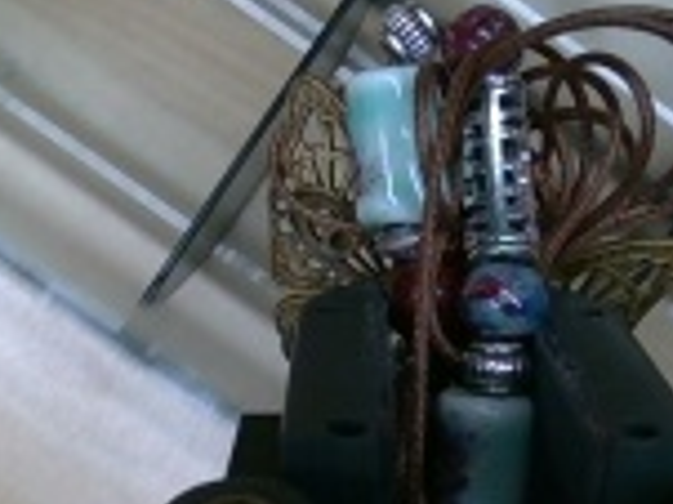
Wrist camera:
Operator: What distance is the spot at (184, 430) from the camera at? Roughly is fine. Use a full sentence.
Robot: The range from the camera to the spot at (184, 430) is 0.18 m.
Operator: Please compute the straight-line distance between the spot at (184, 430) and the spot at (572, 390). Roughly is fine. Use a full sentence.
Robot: Measured in 3D, the distance from the spot at (184, 430) to the spot at (572, 390) is 0.11 m.
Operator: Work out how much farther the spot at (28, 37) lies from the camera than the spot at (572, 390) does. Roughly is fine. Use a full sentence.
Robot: Measured from the camera, the spot at (28, 37) sits behind the spot at (572, 390) by 0.09 m.
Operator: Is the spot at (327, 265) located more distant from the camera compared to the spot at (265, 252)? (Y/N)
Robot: N
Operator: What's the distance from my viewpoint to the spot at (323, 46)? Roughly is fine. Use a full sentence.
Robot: The distance from the camera to the spot at (323, 46) comes out to 0.17 m.
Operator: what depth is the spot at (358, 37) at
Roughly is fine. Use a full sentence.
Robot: Along the camera's viewing axis, the spot at (358, 37) is 0.17 m out.
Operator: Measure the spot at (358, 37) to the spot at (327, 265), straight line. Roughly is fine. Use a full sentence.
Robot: Measured in 3D, the distance from the spot at (358, 37) to the spot at (327, 265) is 0.06 m.
